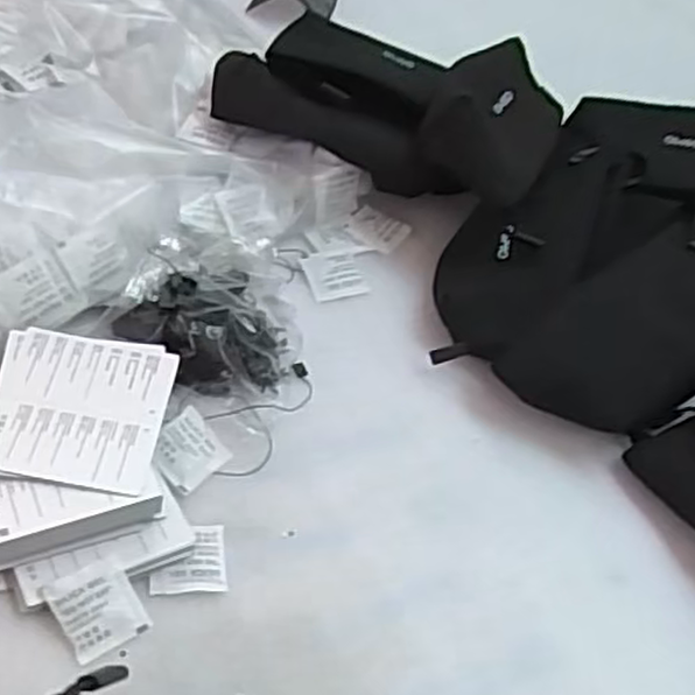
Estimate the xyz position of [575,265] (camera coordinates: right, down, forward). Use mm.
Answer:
(152, -54, 611)

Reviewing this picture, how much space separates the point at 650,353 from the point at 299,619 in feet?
0.911

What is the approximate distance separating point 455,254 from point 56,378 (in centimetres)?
30.8

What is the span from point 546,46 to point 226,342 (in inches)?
30.47

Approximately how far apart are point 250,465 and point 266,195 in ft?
0.737

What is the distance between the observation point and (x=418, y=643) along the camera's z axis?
43.4cm

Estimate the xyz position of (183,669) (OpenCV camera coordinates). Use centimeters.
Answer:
(-8.0, 15.7, 39.7)

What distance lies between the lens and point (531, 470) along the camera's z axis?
20.75 inches

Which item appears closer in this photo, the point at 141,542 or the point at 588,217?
the point at 141,542

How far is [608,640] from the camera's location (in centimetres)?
45.4

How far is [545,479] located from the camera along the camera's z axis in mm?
524

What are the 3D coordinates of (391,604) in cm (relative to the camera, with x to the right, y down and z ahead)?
(2.2, 13.6, 44.5)

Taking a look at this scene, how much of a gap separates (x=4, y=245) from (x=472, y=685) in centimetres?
35.6

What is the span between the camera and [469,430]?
538mm

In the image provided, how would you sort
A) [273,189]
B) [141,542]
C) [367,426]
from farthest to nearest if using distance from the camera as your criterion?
[273,189] > [367,426] > [141,542]

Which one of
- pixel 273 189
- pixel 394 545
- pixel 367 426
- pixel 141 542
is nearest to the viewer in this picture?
pixel 141 542

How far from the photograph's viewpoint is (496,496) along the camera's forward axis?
50.8cm

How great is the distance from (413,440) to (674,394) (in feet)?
0.541

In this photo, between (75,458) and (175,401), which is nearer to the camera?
(75,458)

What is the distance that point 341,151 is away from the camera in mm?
653

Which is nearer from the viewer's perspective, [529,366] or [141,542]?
[141,542]

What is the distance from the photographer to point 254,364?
507mm

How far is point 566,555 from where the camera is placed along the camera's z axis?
1.597ft
